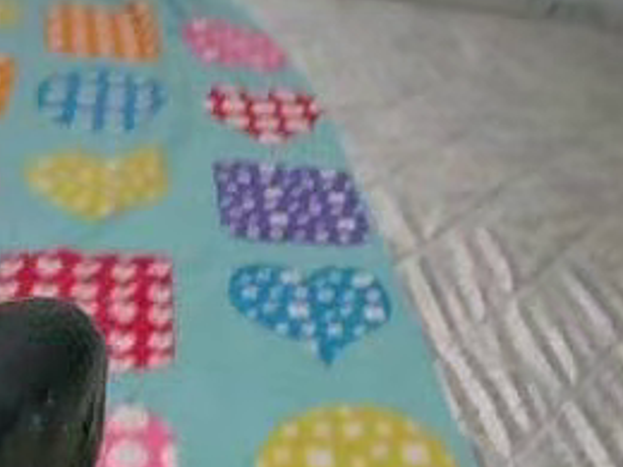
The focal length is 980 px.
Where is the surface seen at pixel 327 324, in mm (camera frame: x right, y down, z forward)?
(12, 67, 708)

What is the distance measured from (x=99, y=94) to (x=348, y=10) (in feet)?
1.523

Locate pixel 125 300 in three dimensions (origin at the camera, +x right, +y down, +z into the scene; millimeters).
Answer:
(-130, 48, 690)

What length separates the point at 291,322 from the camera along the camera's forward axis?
0.703 meters

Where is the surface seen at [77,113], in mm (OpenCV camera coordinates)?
(-212, -108, 906)

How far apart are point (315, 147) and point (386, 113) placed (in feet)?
0.439

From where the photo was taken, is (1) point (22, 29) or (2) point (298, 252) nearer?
(2) point (298, 252)

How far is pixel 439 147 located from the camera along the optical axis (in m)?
1.002

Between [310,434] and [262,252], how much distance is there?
0.205m

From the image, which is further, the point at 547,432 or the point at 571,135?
the point at 571,135

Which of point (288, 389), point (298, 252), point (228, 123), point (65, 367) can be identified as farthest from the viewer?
point (228, 123)

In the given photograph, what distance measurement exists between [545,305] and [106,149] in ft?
1.308

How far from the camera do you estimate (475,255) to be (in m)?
0.831

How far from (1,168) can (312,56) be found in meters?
0.452

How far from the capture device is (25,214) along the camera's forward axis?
758 mm

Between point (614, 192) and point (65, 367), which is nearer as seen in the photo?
point (65, 367)

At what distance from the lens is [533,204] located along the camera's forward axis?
0.929 m

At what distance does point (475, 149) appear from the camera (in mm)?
1013

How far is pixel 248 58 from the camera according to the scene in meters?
1.085

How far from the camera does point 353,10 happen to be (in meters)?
1.303

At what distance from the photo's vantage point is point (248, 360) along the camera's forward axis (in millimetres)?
657

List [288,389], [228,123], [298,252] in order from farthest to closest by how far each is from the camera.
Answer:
[228,123] → [298,252] → [288,389]

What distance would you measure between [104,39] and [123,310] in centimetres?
45.4
